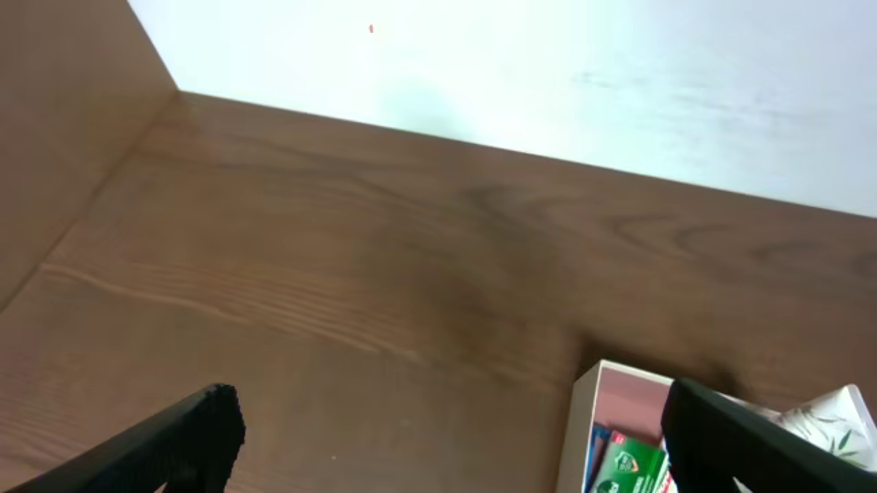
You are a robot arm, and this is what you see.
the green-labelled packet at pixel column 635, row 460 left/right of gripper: right
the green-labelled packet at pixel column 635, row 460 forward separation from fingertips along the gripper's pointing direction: 224 millimeters
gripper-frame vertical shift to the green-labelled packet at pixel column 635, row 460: 303 millimeters down
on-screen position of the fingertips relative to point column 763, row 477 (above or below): above
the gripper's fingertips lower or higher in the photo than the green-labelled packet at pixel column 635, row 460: higher
